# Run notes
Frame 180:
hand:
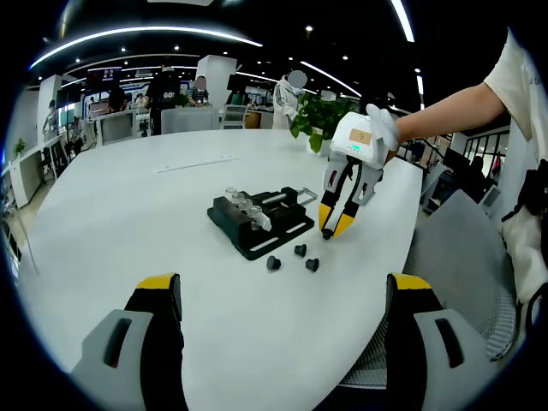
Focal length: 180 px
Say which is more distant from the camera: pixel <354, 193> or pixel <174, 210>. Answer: Pixel <174, 210> is the more distant one.
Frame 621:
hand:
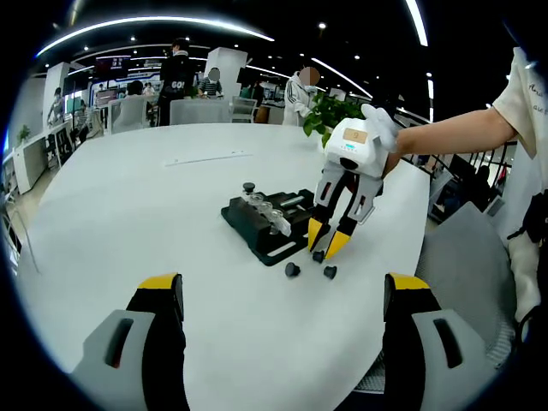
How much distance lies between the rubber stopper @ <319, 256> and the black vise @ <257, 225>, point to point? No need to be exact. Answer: I'd say 10 cm.
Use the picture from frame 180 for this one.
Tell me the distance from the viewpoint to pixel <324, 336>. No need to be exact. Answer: Close to 15 cm.
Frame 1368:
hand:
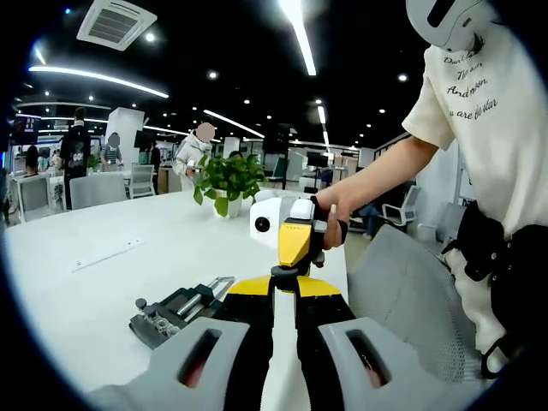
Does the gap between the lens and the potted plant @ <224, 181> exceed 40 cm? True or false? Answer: True
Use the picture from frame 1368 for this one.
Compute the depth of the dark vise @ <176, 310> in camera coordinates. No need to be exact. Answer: Depth: 21 cm.
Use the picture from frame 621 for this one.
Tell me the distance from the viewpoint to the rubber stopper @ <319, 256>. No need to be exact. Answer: About 25 cm from the camera.
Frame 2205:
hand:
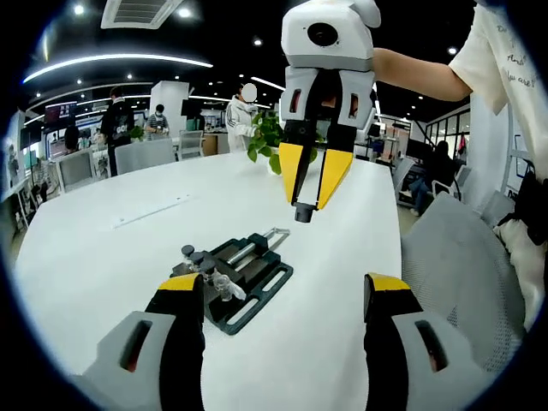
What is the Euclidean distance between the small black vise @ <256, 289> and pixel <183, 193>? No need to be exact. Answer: About 45 cm, straight-line.
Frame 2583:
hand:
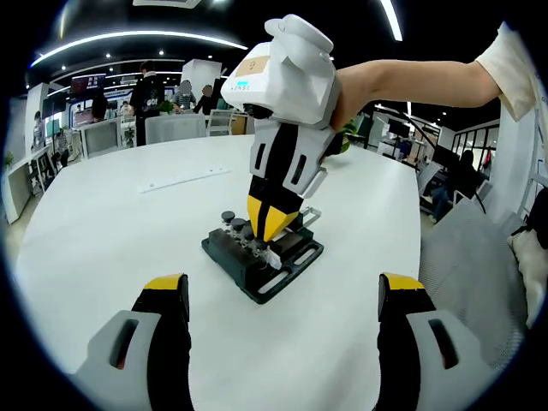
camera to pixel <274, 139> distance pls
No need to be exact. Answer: 17 cm, roughly.
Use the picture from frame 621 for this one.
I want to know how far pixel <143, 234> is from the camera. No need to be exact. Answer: It's 22 cm away.
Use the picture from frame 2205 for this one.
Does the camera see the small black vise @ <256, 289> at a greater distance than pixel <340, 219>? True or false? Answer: False
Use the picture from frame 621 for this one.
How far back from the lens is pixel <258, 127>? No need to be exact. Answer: Its depth is about 113 cm.
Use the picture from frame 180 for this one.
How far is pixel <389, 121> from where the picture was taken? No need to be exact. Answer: Roughly 17 cm.
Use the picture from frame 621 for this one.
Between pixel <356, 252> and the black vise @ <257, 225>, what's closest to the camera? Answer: The black vise @ <257, 225> is nearer the lens.
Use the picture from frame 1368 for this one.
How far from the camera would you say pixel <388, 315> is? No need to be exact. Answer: Roughly 21 cm.
